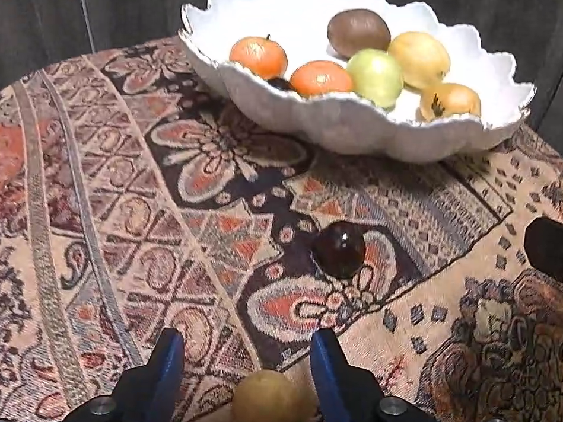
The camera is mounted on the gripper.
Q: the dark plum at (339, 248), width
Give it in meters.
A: 0.026 meters.
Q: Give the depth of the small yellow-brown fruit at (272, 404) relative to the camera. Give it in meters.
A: 0.122 meters.
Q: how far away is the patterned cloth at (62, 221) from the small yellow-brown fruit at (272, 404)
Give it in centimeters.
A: 15.7 centimeters.
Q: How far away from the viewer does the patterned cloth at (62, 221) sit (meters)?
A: 0.197 meters.
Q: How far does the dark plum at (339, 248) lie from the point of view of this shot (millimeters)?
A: 167 millimeters.
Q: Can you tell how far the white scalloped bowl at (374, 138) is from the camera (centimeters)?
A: 17.9 centimeters.
